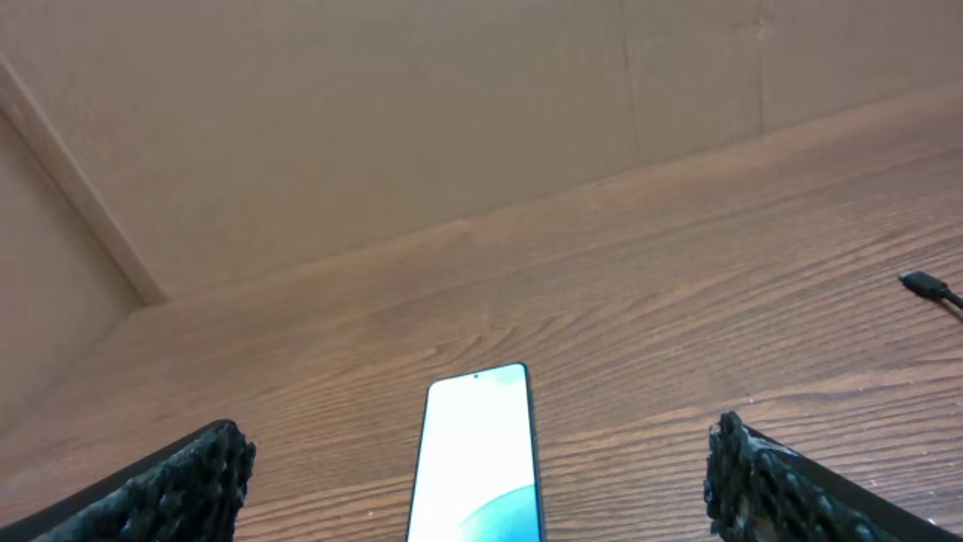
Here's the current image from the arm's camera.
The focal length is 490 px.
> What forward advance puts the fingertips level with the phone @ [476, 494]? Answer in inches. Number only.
4.8
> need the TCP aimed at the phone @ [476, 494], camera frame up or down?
down
